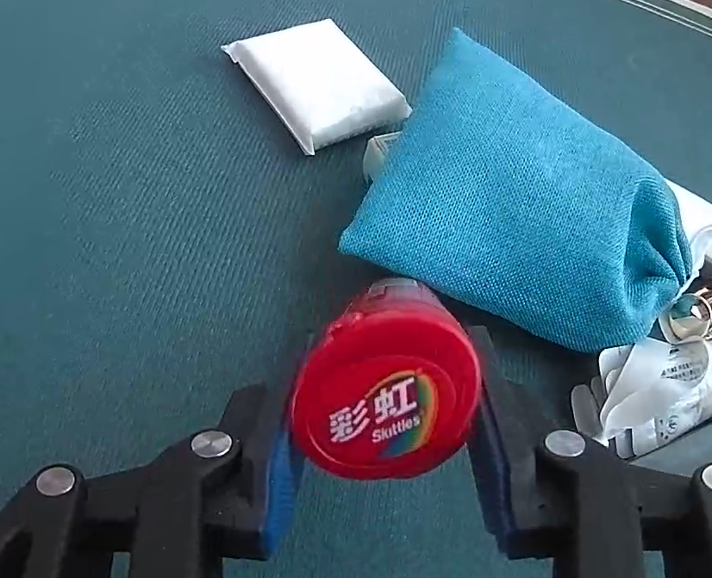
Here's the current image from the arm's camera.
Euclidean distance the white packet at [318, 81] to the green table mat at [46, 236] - 13 centimeters
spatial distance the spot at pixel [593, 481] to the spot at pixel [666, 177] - 24 centimeters
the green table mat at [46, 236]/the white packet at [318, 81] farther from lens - The white packet
